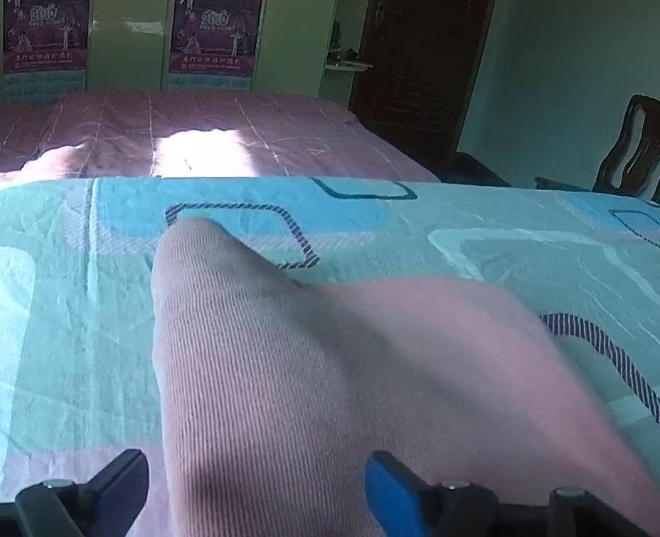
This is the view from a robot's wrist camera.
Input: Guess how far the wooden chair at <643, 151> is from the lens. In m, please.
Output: Approximately 2.132 metres
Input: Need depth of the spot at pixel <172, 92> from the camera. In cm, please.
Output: Approximately 170.3 centimetres
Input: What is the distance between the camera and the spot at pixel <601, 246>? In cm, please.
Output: Approximately 53.7 centimetres
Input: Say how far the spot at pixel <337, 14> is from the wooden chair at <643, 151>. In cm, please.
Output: Approximately 169.1 centimetres
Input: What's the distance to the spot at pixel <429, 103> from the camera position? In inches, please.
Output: Approximately 128.9 inches
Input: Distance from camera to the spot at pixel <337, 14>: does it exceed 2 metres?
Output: Yes
